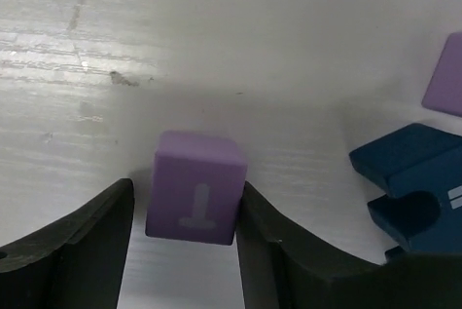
Prompt: Which side of the dark blue notched block at 434,210 is its near side to the gripper, right or left, as the camera sees it?
Response: left

Prompt: With image x growing to the right, if the target is the dark blue notched block at 434,210 and the gripper is at the light purple cube at 200,171, is the error (target x minus gripper x) positive or negative?
Response: positive

